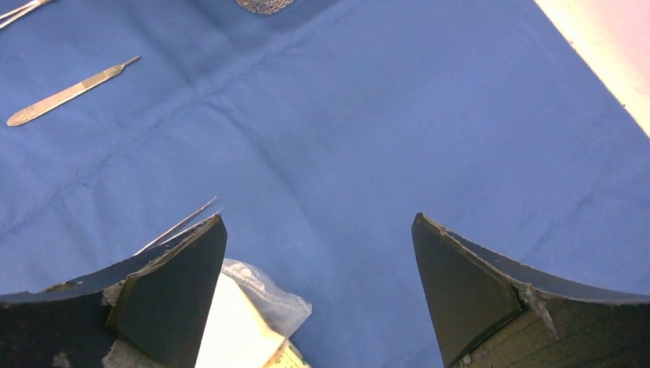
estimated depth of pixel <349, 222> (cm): 32.2
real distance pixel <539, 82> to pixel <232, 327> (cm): 42.9
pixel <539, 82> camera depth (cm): 40.3
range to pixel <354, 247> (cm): 31.8
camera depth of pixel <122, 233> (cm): 28.1
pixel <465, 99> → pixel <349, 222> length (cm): 19.5
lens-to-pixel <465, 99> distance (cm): 37.7
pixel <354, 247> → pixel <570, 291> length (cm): 25.4
